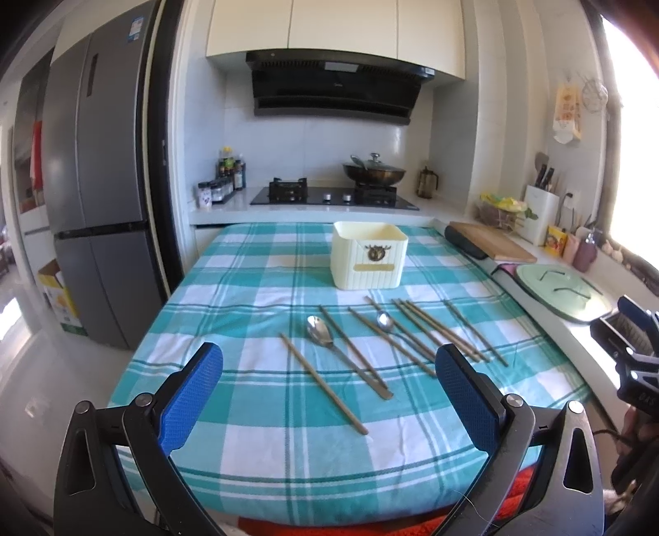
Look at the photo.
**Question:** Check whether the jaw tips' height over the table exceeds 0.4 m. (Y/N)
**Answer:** N.

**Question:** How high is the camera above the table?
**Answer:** It's 0.311 m up.

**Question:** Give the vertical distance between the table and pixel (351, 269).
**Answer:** It's 0.053 m up.

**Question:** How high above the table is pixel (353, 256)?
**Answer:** Its height is 0.084 m.

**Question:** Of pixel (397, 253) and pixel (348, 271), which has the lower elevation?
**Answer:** Pixel (348, 271) is lower.

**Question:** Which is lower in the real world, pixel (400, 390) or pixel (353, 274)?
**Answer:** Pixel (400, 390) is lower.

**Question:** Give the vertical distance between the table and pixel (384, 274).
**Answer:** It's 0.038 m up.

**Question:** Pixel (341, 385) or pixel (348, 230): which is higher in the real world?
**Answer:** Pixel (348, 230) is higher.

